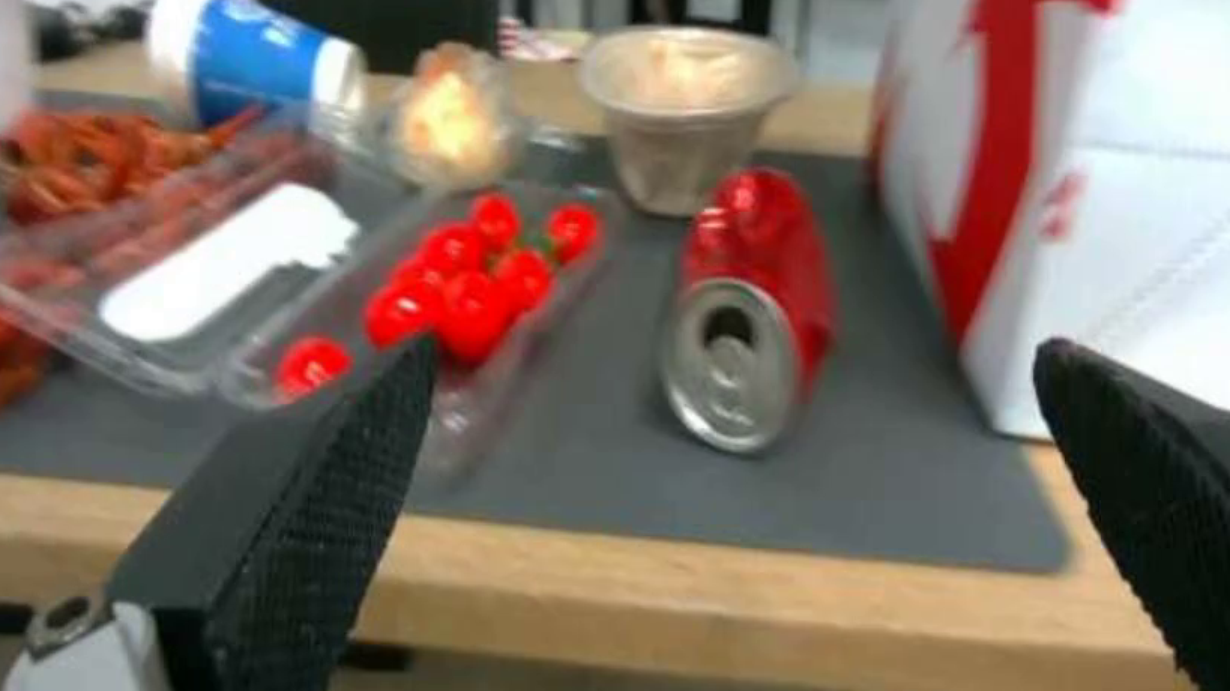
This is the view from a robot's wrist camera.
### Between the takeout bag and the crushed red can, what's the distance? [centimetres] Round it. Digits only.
16

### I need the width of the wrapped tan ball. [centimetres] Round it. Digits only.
8

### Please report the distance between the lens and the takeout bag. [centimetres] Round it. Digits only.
26

